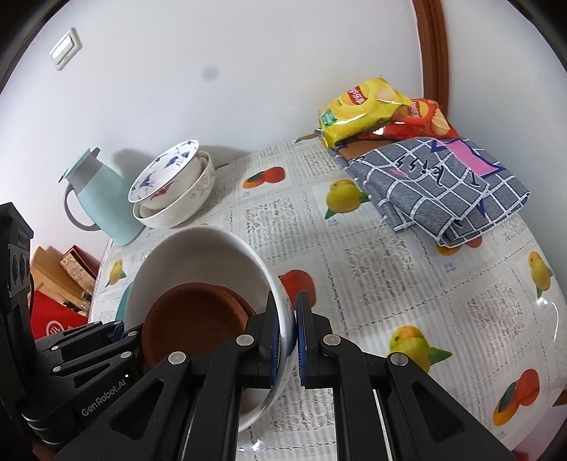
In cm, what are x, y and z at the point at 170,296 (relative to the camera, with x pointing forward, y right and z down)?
(11.3, -7.0, 3.2)

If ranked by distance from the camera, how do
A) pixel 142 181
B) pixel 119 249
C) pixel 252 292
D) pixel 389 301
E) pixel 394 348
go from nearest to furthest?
pixel 252 292 → pixel 394 348 → pixel 389 301 → pixel 142 181 → pixel 119 249

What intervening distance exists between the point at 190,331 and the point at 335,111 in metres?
0.404

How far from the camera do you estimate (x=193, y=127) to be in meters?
0.405

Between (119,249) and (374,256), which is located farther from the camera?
(119,249)

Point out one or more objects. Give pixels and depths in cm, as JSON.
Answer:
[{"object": "brown saucers", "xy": [191, 316], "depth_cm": 11.3}]

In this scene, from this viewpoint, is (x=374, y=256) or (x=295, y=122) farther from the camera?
(x=295, y=122)

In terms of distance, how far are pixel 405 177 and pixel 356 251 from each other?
126 millimetres

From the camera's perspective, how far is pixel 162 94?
0.324 metres

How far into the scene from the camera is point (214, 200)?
0.403m

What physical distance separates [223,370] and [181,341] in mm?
65

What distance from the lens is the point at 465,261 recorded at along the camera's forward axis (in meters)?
0.206

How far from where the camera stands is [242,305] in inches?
4.39

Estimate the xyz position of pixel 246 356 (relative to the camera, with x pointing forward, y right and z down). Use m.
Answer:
(0.072, -0.015, 0.042)

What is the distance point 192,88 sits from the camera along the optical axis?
338 mm

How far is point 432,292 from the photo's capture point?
0.666 ft

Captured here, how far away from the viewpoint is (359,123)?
1.078 feet

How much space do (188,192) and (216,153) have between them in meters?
0.190
